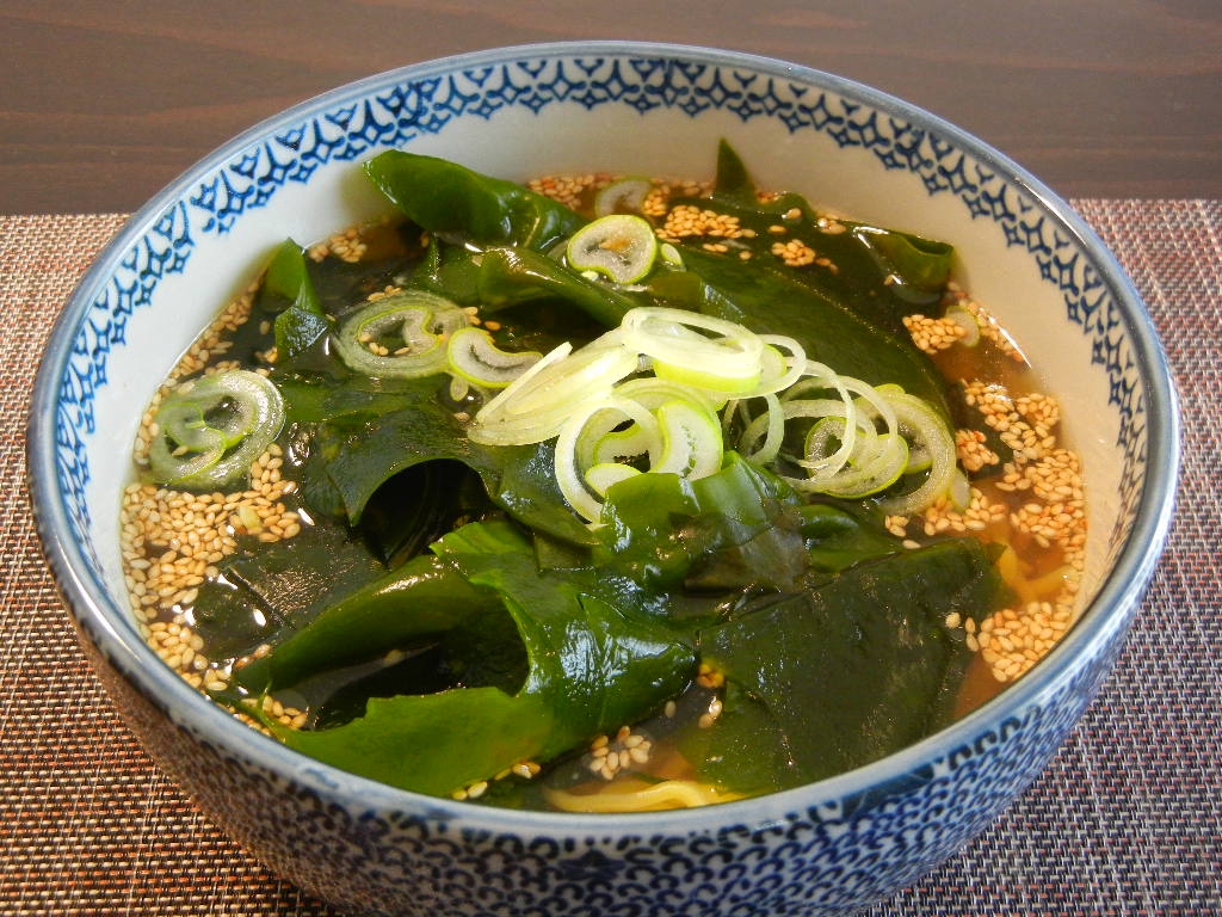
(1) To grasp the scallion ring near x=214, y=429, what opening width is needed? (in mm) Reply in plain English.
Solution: It measures about 19 millimetres.
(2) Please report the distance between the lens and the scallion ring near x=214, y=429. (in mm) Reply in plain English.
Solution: I'd estimate 288 millimetres.
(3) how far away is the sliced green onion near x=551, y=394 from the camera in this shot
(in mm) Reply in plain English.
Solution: Looks like 274 millimetres.
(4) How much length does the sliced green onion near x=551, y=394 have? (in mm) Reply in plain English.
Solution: close to 29 millimetres
